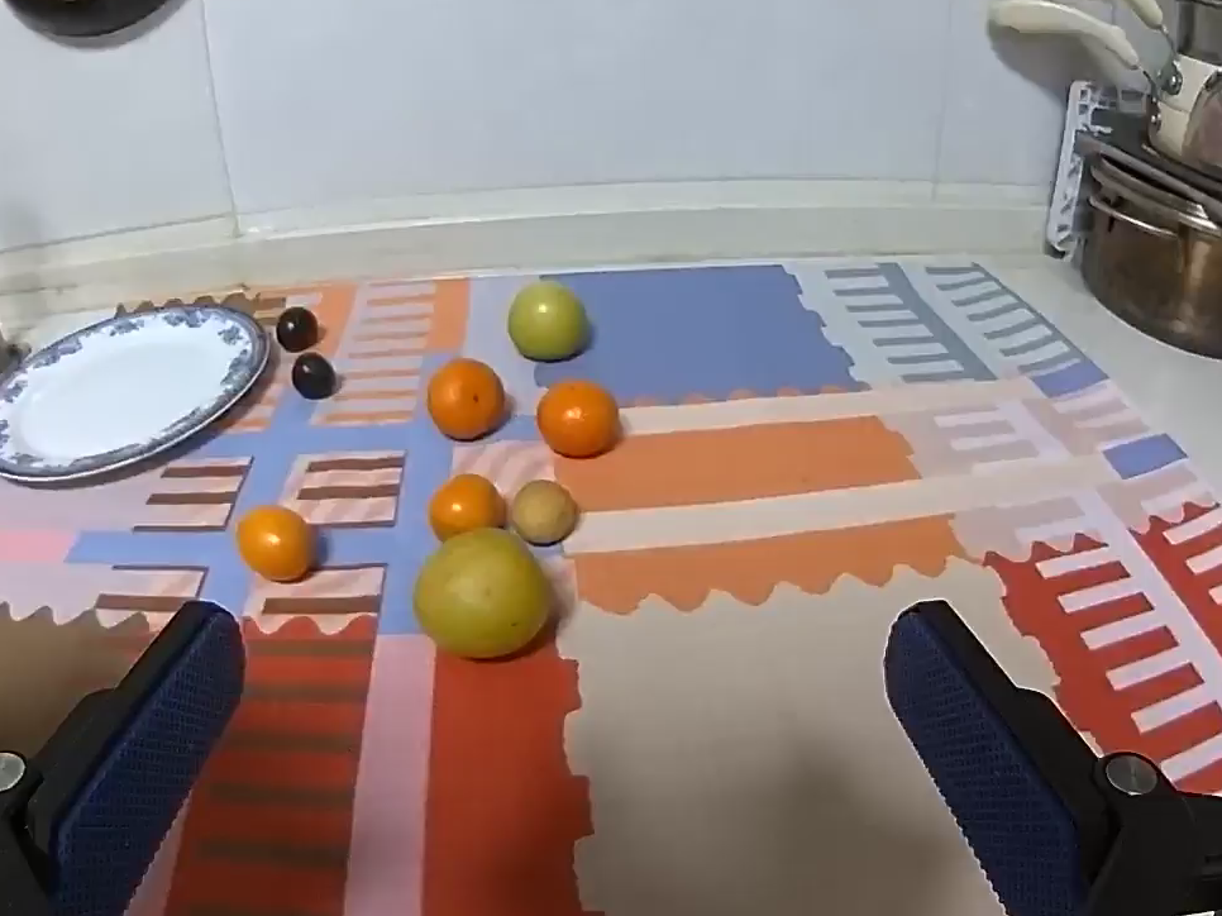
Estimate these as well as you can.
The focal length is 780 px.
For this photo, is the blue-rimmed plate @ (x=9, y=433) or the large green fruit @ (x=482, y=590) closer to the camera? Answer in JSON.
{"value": "large green fruit"}

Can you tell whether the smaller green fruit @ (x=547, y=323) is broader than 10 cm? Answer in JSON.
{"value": false}

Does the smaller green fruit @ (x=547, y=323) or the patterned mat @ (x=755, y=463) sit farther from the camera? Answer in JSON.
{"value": "smaller green fruit"}

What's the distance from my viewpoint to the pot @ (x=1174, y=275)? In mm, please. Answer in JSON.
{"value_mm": 448}

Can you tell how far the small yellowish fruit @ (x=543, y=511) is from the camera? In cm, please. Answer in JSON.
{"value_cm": 32.8}

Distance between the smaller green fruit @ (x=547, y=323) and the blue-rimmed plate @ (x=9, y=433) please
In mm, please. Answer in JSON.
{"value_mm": 357}

